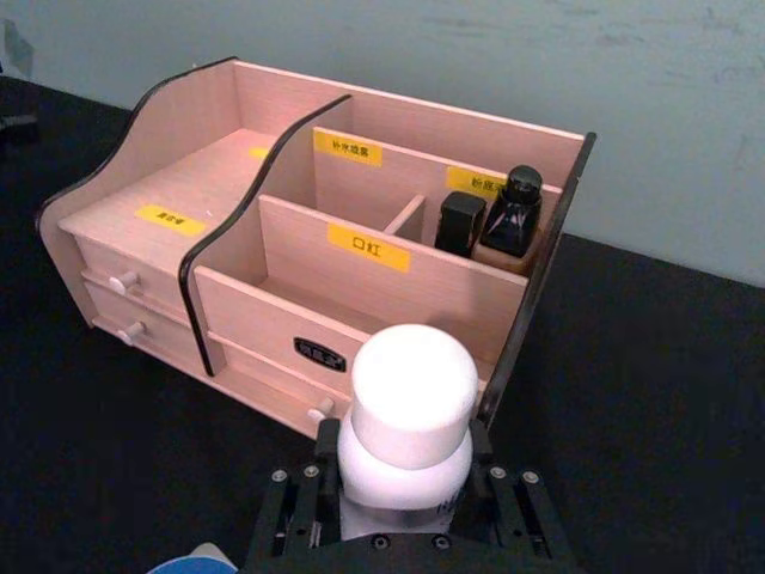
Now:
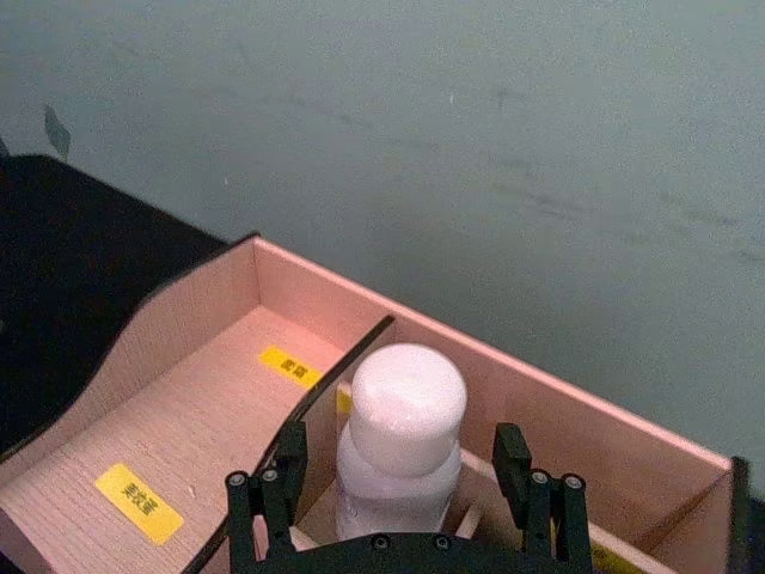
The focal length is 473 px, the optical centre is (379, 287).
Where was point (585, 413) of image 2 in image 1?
[491, 128]
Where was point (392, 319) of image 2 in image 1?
[351, 96]
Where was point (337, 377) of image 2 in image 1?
[311, 118]
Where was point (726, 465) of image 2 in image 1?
[581, 138]
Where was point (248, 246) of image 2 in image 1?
[228, 66]
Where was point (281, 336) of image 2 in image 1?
[263, 142]
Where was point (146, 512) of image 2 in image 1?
[177, 223]
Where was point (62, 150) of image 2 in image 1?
[25, 67]
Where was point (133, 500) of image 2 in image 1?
[166, 219]
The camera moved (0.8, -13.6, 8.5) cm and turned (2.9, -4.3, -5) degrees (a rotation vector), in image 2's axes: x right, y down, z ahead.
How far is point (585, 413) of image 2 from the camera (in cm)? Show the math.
Same point in image 1: (491, 128)
Lens distortion: small
With the camera's turn undone = (491, 128) rotated by (-2.9, 4.3, 5) degrees = (540, 163)
Shift in y = 163 - 413 = -250 px
Pixels from centre = 163 - 287 = -124 px
Depth = (focal length * move down - pixels from centre * move ahead) / shift = (473 * (-13.6) - (-124) * 8.5) / (-250) = (-6432.8 - (-1054)) / (-250) = -5378.8 / (-250) = 21.5 cm
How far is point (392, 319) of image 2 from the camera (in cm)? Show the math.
Same point in image 1: (351, 96)
Lens distortion: small
With the camera's turn undone = (351, 96) rotated by (-2.9, 4.3, 5) degrees = (402, 123)
Shift in y = 123 - 319 = -196 px
Pixels from centre = 123 - 287 = -164 px
Depth = (focal length * move down - pixels from centre * move ahead) / shift = (473 * (-13.6) - (-164) * 8.5) / (-196) = (-6432.8 - (-1394)) / (-196) = -5038.8 / (-196) = 25.7 cm
